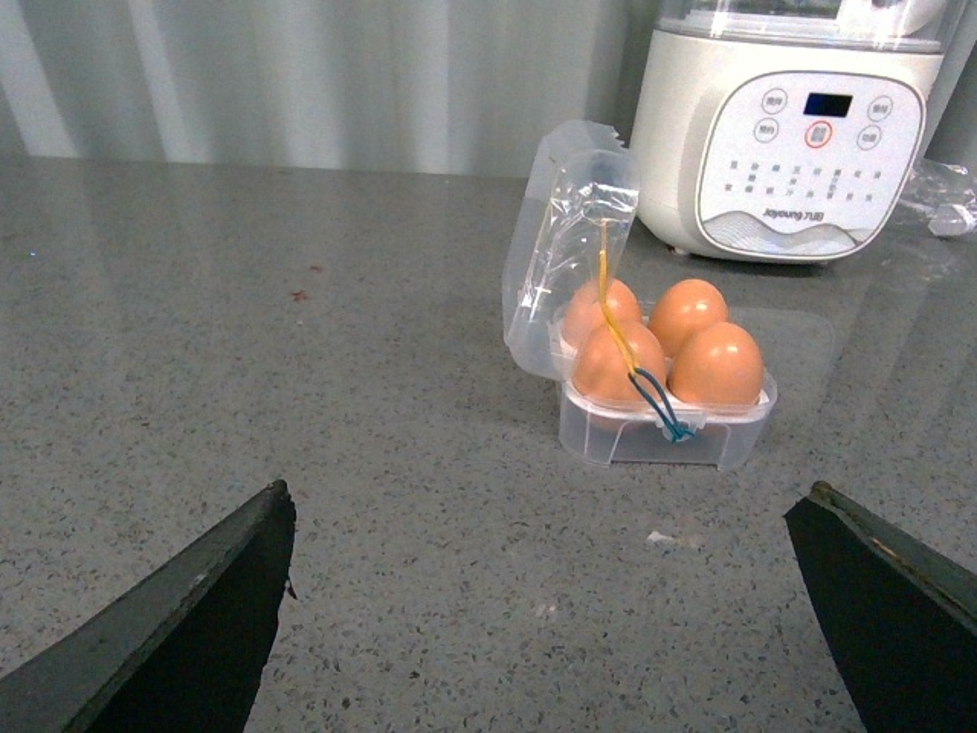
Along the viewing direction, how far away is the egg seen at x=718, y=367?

26.6 centimetres

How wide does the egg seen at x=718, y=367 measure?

3.9 centimetres

